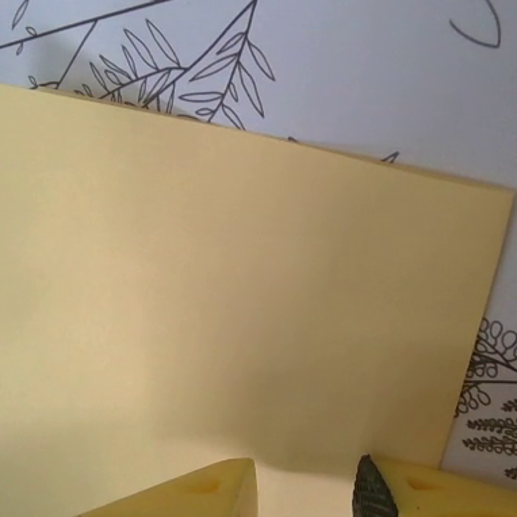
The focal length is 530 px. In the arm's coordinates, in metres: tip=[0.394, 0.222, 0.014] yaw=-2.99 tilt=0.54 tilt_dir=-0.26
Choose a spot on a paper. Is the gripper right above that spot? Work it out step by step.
Paper: pixel (226, 294)
Going straight down, the gripper lands at: (322, 473)
Offset right in the picture: about -0.016 m
Offset up in the picture: about 0.032 m
Picture right, in the arm's axes = (cos(yaw), sin(yaw)) = (cos(-2.99), sin(-2.99)) = (-0.989, -0.151)
Picture up, in the arm's axes = (-sin(yaw), cos(yaw)) = (0.151, -0.989)
Move = offset right * picture right + offset up * picture up = -0.016 * (-0.989, -0.151) + 0.032 * (0.151, -0.989) = (0.021, -0.029) m
Goal = tip + move = (0.394, 0.222) + (0.021, -0.029) = (0.415, 0.193) m
Length of the move = sqrt(0.021^2 + (-0.029)^2) = 0.036 m
Lined up (within 0.02 m)? 0.036 >= 0.02, so no
